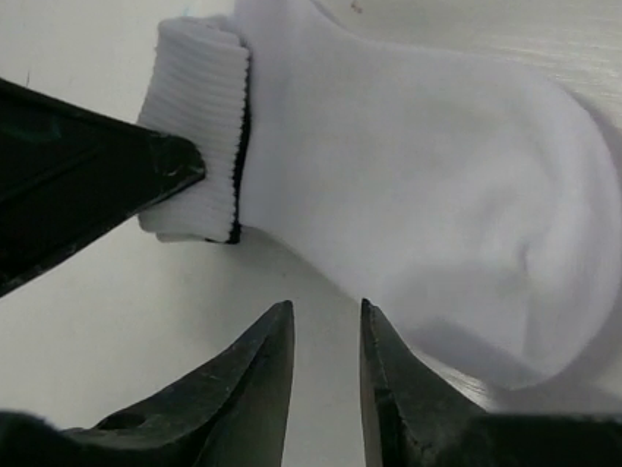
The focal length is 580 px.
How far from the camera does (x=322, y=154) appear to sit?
0.201m

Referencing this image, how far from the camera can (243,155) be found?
0.224 metres

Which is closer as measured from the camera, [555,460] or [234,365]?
[555,460]

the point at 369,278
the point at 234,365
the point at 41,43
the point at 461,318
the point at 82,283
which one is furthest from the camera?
the point at 41,43

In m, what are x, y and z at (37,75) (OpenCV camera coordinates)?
(-0.176, -0.102, 0.382)

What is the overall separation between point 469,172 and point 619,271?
1.88 inches

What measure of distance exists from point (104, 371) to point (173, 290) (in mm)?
72

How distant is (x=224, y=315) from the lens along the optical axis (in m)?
0.235

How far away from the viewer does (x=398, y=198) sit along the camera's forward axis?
0.580ft

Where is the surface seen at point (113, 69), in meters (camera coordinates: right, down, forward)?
(-0.104, -0.087, 0.313)

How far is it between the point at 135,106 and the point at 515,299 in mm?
220

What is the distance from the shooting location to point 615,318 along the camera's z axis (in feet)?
0.440

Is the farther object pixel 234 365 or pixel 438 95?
pixel 438 95

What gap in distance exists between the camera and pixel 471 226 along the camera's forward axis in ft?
0.515

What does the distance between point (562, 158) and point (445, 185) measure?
0.118 ft

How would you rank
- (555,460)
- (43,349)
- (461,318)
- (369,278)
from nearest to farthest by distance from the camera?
(555,460) → (461,318) → (369,278) → (43,349)

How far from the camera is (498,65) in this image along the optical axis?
0.154m

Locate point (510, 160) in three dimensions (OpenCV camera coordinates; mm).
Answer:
(53, -19, 151)

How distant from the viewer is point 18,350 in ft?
1.218

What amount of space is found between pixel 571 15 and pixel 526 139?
0.035 metres

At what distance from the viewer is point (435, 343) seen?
162mm

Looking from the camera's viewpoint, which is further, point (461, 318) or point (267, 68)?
point (267, 68)

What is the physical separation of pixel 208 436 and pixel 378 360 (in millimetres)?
38
